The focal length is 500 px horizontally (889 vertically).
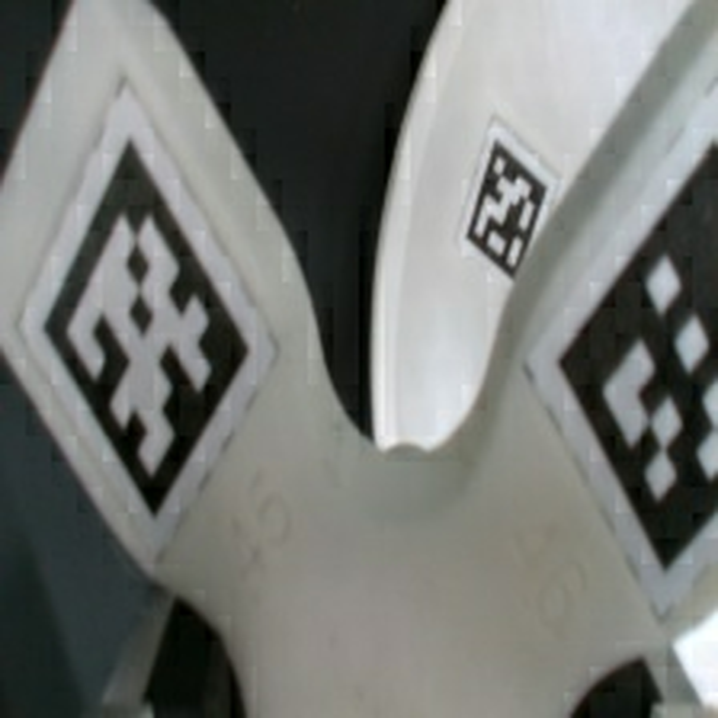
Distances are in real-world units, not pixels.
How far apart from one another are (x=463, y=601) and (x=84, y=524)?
15.7cm

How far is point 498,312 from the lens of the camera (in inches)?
6.78

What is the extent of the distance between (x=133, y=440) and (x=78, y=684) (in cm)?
15.3

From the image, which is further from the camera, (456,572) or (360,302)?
(360,302)

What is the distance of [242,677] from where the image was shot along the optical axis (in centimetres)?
7.3

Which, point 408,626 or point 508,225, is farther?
point 508,225

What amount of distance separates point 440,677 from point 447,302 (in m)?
0.108

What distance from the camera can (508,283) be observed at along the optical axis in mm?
171

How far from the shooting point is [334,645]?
7.0 centimetres

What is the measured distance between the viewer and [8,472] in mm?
174

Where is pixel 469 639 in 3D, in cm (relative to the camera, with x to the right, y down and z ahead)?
(1.4, 2.2, 6.8)

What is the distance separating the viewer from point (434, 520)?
66 mm

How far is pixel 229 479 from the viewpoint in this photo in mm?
66

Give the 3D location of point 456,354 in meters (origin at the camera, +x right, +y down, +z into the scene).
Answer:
(0.032, 0.000, 0.173)

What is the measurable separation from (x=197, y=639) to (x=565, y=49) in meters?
0.150

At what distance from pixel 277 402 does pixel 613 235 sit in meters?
0.041

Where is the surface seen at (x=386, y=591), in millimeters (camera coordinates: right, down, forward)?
(3, 18, 68)

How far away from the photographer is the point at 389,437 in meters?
0.160

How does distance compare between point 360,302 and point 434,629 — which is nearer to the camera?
point 434,629

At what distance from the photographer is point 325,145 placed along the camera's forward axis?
0.539 feet
